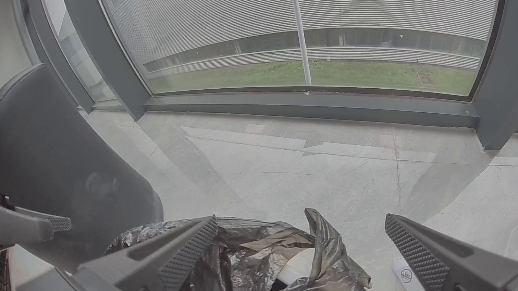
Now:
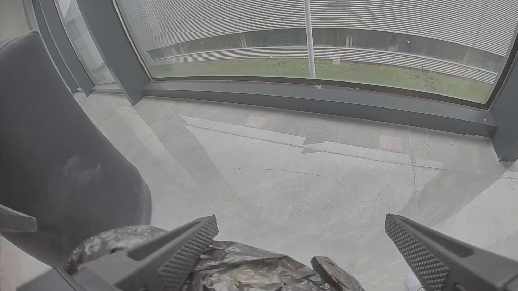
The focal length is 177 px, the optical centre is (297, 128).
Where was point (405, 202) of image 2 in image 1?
[389, 193]
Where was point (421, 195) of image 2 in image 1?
[404, 186]
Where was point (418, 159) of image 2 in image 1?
[401, 154]
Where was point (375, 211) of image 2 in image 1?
[361, 203]
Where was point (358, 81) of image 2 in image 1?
[344, 85]
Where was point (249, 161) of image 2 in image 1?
[248, 166]
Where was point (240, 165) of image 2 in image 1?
[240, 170]
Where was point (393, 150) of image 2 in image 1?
[377, 147]
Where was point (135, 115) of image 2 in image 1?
[139, 131]
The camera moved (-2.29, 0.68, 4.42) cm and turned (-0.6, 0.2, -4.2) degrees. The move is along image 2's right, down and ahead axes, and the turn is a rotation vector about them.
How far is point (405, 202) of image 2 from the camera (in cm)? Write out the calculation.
Match in image 1: (389, 193)
Lens distortion: too large to triangulate
Depth by eye ~ 28.5 cm
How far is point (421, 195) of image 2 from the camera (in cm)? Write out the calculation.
Match in image 1: (404, 186)
Lens distortion: too large to triangulate
Depth by eye ~ 28.7 cm
